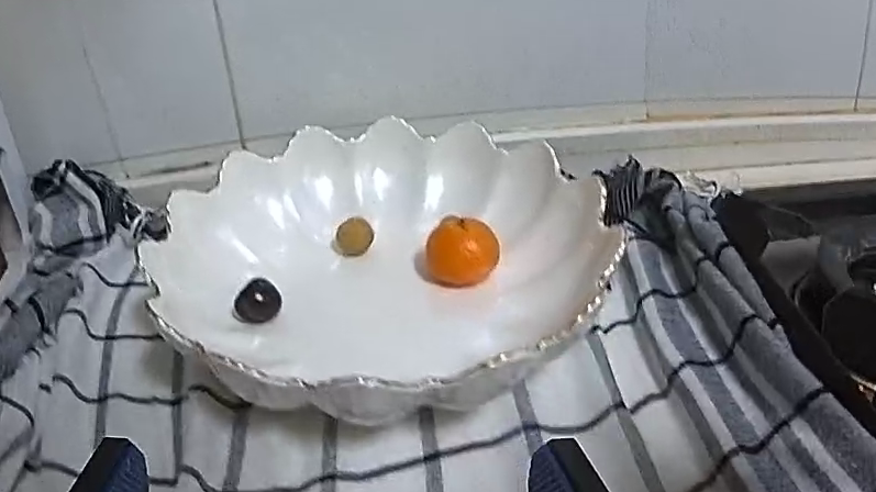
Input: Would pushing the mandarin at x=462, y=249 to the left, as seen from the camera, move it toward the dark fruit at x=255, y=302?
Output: yes
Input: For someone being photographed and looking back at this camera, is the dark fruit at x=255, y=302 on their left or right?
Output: right
